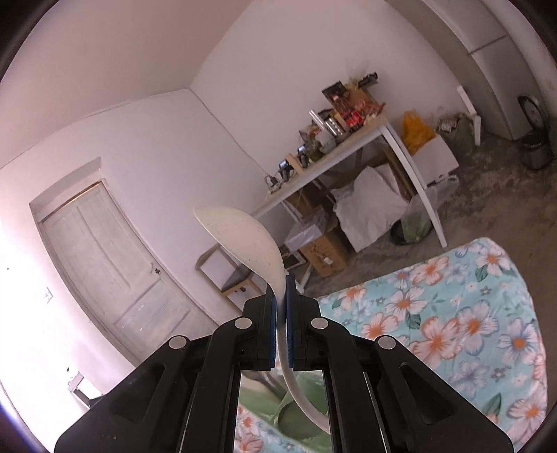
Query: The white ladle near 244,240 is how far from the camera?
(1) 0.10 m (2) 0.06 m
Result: 1
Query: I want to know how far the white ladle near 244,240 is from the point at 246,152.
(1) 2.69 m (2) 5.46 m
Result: 1
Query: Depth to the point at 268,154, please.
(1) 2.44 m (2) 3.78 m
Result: 1
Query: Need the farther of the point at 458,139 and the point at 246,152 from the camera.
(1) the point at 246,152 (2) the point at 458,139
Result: 1
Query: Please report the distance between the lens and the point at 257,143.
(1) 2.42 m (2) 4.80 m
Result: 1
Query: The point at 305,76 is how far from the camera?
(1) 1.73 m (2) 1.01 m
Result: 1
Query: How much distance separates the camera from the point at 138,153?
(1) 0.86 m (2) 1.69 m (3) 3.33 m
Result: 2
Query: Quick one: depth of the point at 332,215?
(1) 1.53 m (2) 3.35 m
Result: 1
